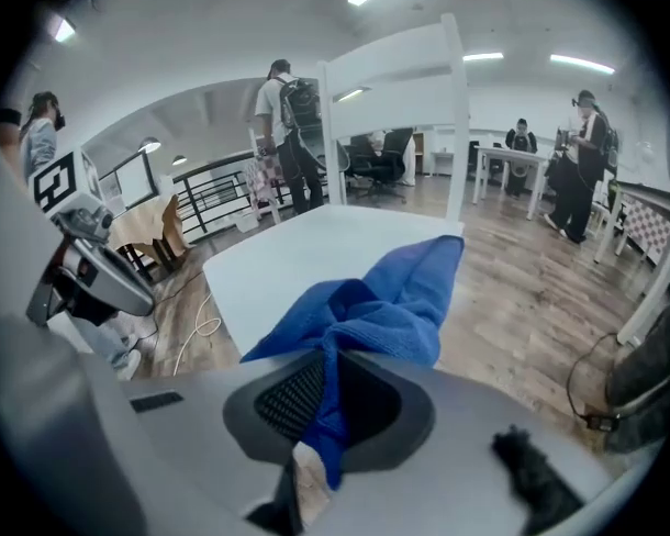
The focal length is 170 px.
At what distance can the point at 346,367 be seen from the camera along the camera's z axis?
92 mm

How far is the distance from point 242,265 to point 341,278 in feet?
0.602

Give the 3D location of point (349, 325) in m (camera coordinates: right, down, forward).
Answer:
(0.010, 0.038, 0.105)

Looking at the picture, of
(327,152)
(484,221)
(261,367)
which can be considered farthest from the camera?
(484,221)

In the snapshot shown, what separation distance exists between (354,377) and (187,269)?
1919mm

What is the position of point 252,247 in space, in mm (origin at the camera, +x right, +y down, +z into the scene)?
(-172, -42, 321)

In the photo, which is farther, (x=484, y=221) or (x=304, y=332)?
(x=484, y=221)

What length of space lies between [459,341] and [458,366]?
10.1cm

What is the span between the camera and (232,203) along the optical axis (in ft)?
7.340

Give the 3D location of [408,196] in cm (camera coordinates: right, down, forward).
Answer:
(110.0, -108.4, 226.0)

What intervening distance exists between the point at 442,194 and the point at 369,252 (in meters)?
2.750

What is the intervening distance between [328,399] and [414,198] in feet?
8.392

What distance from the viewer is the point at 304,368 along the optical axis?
7.8cm

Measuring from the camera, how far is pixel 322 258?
244 mm

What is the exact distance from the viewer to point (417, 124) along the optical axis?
0.795 feet

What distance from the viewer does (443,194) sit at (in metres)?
2.192

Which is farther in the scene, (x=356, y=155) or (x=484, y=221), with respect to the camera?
(x=356, y=155)

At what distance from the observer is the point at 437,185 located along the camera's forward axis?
9.544 feet

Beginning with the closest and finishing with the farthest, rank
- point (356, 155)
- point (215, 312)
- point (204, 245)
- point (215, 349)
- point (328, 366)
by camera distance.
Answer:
1. point (328, 366)
2. point (215, 349)
3. point (215, 312)
4. point (204, 245)
5. point (356, 155)

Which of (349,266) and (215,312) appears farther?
(215,312)

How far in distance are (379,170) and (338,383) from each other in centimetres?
218.1

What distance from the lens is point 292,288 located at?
0.647ft

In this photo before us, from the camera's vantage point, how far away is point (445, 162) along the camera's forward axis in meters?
3.803
